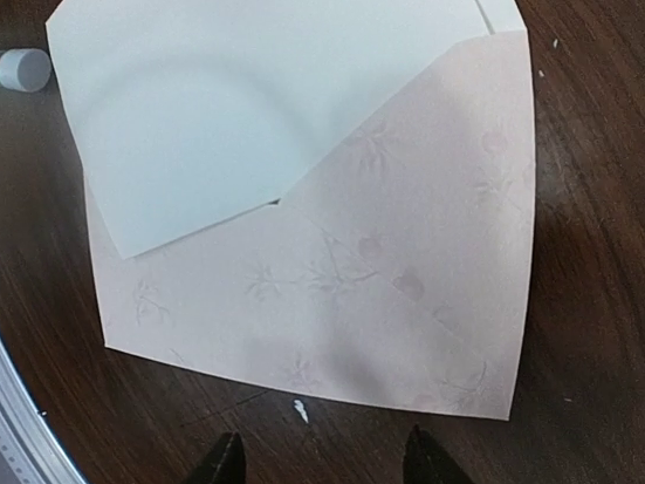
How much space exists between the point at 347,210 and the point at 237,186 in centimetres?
3.6

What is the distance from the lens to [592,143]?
0.09m

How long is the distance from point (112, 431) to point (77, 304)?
0.07 metres

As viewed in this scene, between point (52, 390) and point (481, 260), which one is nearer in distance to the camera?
point (481, 260)

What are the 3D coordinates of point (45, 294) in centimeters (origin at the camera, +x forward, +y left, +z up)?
(16.5, 13.9, -2.7)

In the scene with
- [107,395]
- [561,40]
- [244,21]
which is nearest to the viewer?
[561,40]

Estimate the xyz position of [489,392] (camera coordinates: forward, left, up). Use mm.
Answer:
(108, -51, -45)

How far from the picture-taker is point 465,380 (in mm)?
110

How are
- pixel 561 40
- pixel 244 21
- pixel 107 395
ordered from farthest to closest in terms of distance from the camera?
pixel 107 395
pixel 244 21
pixel 561 40

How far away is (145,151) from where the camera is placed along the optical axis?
0.13 m

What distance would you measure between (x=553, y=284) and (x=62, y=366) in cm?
21.9

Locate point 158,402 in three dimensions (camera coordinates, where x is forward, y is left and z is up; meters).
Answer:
(0.150, 0.070, -0.068)

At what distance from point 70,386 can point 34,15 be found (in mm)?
194

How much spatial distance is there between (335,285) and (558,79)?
0.287 feet

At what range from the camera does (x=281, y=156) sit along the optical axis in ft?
0.38

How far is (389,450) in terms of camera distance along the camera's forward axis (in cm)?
12.1

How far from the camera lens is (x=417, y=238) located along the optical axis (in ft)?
0.35

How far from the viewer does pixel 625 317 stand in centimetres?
9.2

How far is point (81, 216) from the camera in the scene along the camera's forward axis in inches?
5.76

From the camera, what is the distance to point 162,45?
0.377ft

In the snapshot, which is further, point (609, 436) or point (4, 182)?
point (4, 182)

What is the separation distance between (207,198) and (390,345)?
74 millimetres

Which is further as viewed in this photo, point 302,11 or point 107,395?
point 107,395
